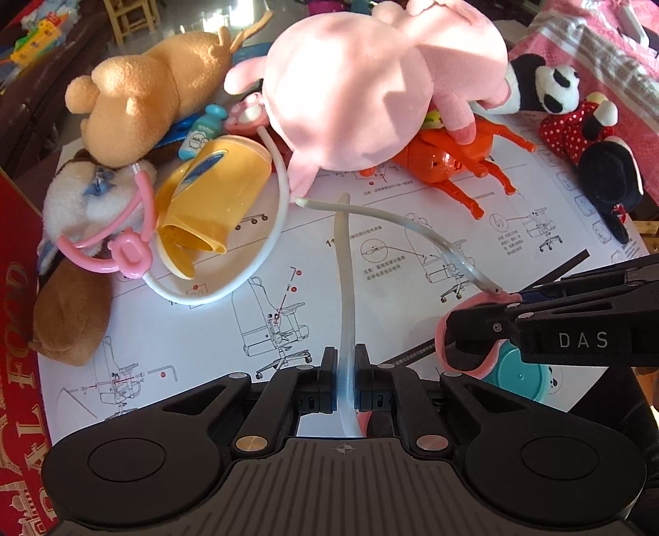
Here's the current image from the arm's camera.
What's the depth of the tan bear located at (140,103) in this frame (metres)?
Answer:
0.171 metres.
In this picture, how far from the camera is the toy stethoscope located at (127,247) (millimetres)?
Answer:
Estimated at 194 millimetres.
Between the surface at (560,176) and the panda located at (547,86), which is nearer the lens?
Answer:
The panda located at (547,86) is closest.
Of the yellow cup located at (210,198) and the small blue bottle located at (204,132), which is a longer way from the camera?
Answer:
Farther: the small blue bottle
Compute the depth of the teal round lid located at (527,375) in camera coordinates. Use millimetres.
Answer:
The teal round lid located at (527,375) sits about 180 millimetres away.
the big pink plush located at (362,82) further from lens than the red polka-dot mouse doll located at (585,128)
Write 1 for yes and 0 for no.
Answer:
0
